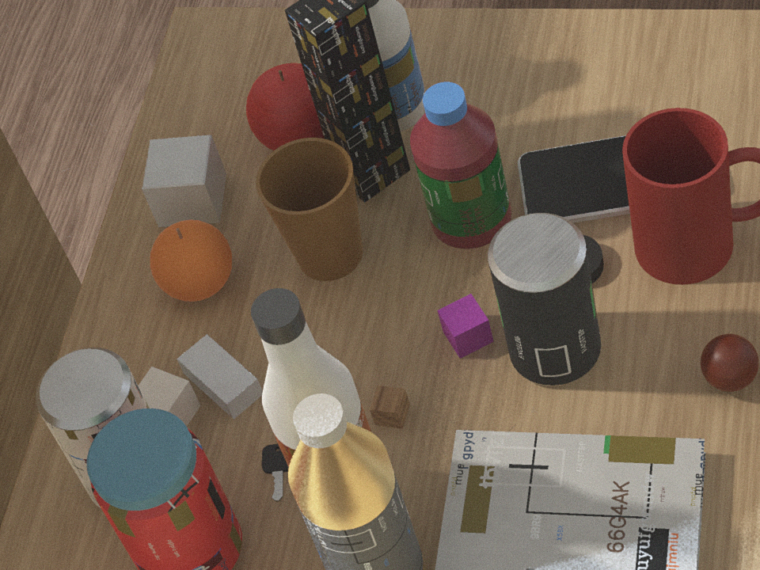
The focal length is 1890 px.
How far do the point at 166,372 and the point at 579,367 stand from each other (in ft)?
0.974

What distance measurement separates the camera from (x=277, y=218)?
1.366 m

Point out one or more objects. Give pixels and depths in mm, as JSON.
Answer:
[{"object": "block", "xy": [220, 376], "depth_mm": 1370}]

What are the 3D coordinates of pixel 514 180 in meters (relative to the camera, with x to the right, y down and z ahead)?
(0.104, -0.081, 1.456)

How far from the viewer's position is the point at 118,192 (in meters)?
1.523

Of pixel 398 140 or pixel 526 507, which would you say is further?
pixel 398 140

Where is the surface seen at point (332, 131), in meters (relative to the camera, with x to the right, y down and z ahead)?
(-0.036, -0.116, 1.423)

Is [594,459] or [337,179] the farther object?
[337,179]

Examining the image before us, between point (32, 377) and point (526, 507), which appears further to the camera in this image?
point (32, 377)

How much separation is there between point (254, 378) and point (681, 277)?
317 mm

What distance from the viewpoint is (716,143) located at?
1.323 meters

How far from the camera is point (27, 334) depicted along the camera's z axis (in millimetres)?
1928

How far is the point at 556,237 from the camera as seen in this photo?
1261 mm

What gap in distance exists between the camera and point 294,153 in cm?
139.6

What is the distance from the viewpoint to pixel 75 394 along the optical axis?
125.6 centimetres

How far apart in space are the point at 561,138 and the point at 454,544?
0.370 metres

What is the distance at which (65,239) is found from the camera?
2.400 m

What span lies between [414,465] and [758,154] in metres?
0.322
